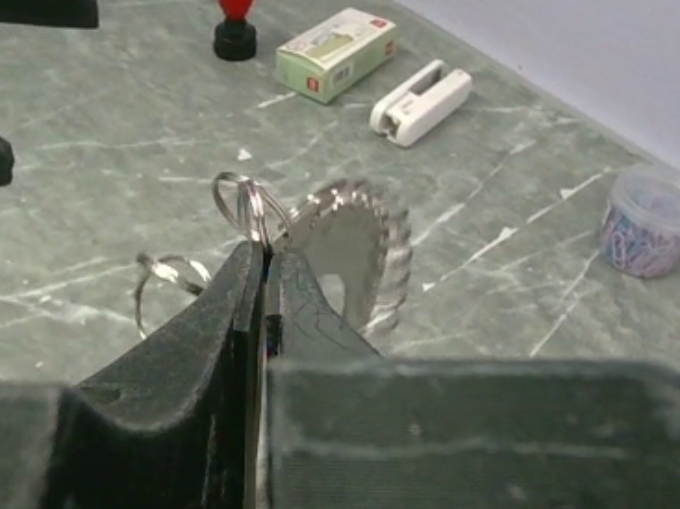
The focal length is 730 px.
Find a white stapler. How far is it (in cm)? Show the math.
Position in the image: (436, 89)
Opposite edges: (404, 82), (437, 122)
Span in the image = √((437 - 404)² + (122 - 82)²) = 52 px
True span ≈ 4.4 cm
Distance = focal length · true span / span in the image = 730 · 4.4 / 52 = 61.8 cm
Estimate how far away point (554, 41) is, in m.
0.666
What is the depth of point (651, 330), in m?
0.467
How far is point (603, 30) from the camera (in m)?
0.621
